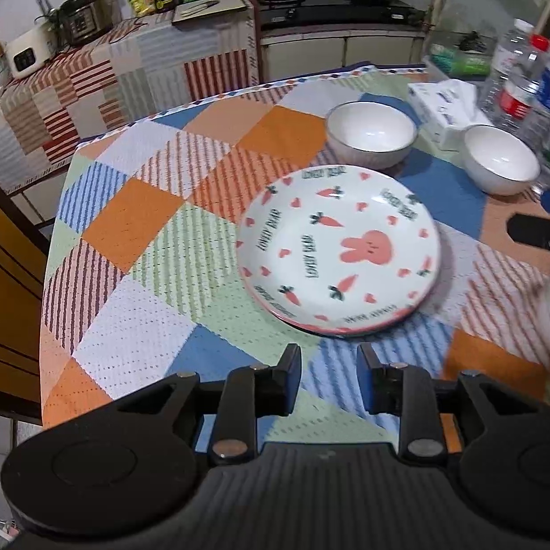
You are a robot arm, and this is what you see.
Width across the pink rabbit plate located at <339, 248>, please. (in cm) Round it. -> around 20 centimetres
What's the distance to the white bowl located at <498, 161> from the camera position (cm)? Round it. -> around 42 centimetres
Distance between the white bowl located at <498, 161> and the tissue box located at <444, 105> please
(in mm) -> around 119 millimetres
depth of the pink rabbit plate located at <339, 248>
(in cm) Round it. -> around 34 centimetres
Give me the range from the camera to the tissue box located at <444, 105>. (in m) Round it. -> around 0.44 metres
